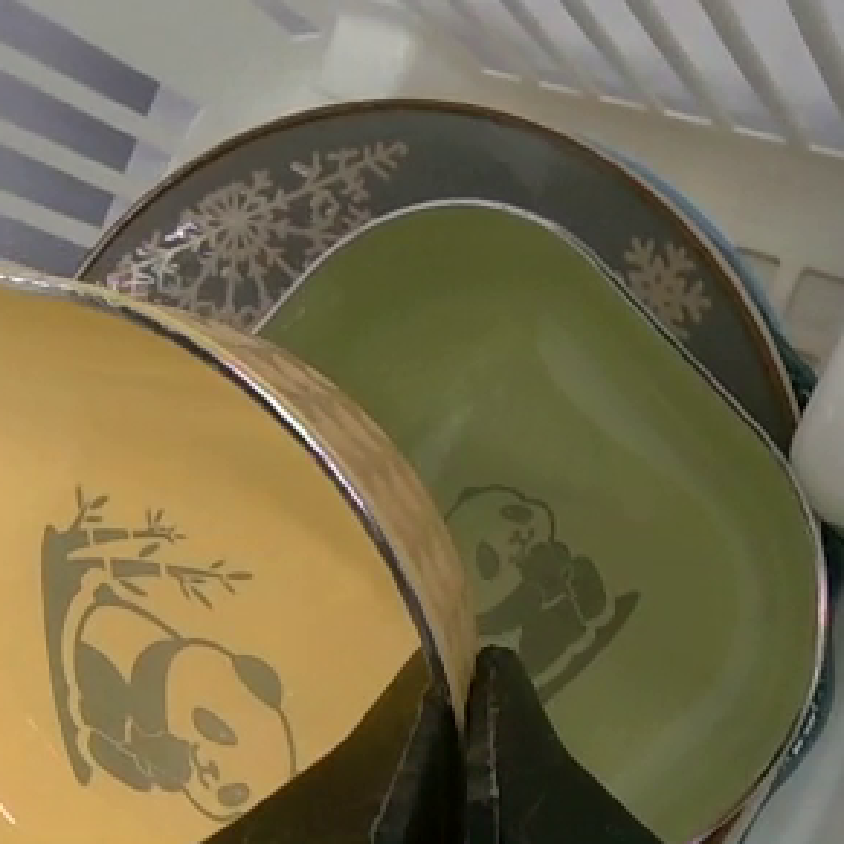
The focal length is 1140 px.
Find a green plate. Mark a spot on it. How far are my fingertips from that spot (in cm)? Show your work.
Where the fingertips would meet: pixel (465, 678), depth ≈ 14.9 cm
Green plate: pixel (633, 526), depth ≈ 23.6 cm
Ahead = object depth − fingertip depth = 23.6 − 14.9 = 8.7 cm
Right of the fingertips ≈ 3.1 cm
Down from the fingertips ≈ -2.2 cm
Straight-line distance = √(ahead² + right² + down²) = √(8.7² + 3.1² + (-2.2)²) = 9.5 cm
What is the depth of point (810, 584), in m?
0.205
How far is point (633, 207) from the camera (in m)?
0.243
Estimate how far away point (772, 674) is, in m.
0.213
